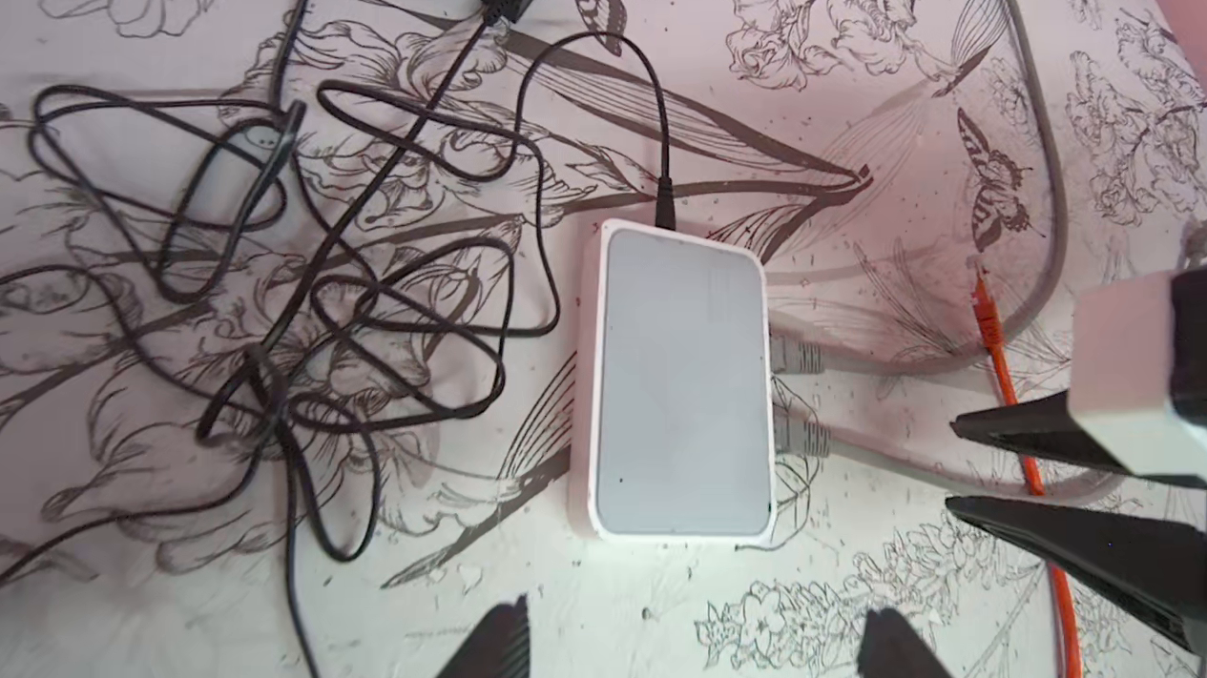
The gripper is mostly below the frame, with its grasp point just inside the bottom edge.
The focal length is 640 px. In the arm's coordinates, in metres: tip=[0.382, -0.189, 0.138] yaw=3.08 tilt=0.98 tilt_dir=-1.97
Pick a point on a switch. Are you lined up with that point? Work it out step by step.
Switch: at (676, 383)
Where the gripper would land if it went straight down: (506, 624)
Gap right in the picture: about 0.047 m
Gap up in the picture: about 0.070 m
Picture right, in the arm's axes = (cos(yaw), sin(yaw)) = (cos(3.08), sin(3.08)) = (-0.998, 0.062)
Picture up, in the arm's axes = (-sin(yaw), cos(yaw)) = (-0.062, -0.998)
Move = gap right * picture right + gap up * picture up = 0.047 * (-0.998, 0.062) + 0.070 * (-0.062, -0.998) = (-0.051, -0.067) m
New position = tip + move = (0.382, -0.189) + (-0.051, -0.067) = (0.331, -0.256) m
Distance to move = sqrt((-0.051)^2 + (-0.067)^2) = 0.084 m
Lined up (within 0.02 m)? 0.084 >= 0.02, so no
